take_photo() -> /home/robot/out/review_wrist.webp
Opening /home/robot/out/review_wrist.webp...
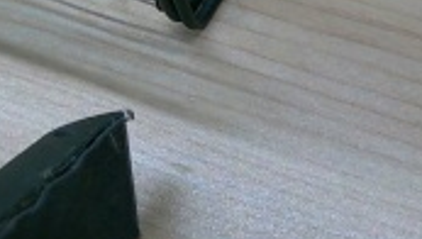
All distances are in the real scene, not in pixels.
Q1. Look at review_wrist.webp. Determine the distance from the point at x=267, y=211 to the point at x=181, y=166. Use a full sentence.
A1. The vector from the point at x=267, y=211 to the point at x=181, y=166 has a length of 19 mm.

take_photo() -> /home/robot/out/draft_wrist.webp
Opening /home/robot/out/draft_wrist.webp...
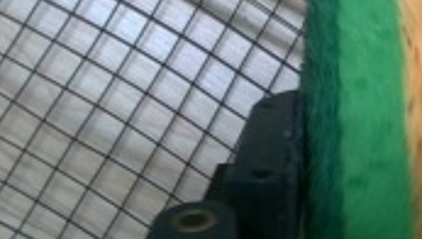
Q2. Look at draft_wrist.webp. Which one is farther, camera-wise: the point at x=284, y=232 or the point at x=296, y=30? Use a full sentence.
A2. Depth comparison of the point at x=284, y=232 and the point at x=296, y=30: the farther is the point at x=296, y=30.

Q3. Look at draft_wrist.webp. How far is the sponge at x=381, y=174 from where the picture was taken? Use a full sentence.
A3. The sponge at x=381, y=174 sits 79 mm from the camera.

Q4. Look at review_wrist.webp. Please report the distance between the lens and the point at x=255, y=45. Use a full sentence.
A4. The camera is separated from the point at x=255, y=45 by 117 mm.

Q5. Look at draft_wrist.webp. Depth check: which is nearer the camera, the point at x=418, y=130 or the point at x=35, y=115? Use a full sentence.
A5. Of the point at x=418, y=130 and the point at x=35, y=115, the lower depth value goes to the point at x=418, y=130.

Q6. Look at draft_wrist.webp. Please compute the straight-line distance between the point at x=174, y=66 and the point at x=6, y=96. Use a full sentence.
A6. A string stretched from the point at x=174, y=66 to the point at x=6, y=96 would measure 61 mm.

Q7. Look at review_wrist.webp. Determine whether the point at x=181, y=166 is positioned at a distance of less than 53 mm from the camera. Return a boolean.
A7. false

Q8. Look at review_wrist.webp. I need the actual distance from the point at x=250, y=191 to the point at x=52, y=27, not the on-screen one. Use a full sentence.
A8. distance from the point at x=250, y=191 to the point at x=52, y=27 is roughly 61 mm

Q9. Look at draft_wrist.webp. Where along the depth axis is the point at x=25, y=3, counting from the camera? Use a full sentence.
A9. From where the picture was taken, the point at x=25, y=3 is about 218 mm away.

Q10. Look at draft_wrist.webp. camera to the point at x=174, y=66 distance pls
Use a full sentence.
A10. The scene depth at the point at x=174, y=66 is 205 mm.

